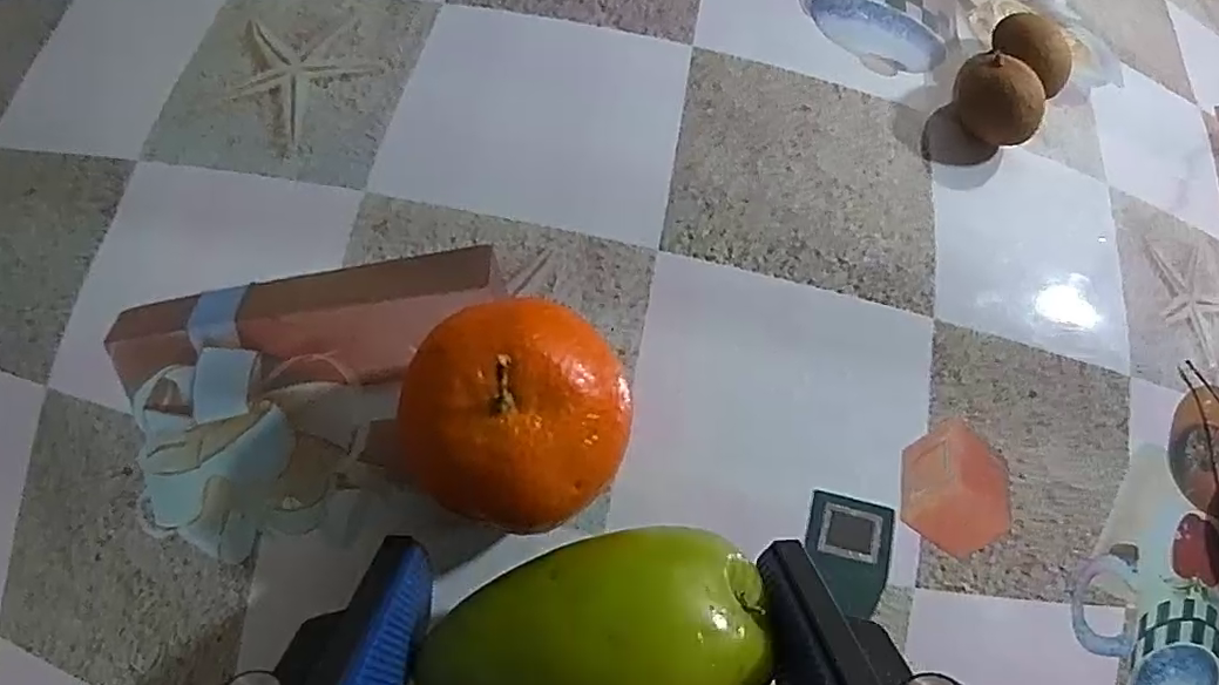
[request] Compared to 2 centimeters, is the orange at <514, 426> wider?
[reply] yes
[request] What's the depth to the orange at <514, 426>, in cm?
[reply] The camera is 11.1 centimeters from the orange at <514, 426>.
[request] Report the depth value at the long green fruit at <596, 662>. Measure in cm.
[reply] 9.3 centimeters or so.
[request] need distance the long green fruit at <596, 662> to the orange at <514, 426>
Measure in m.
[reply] approx 0.038 meters
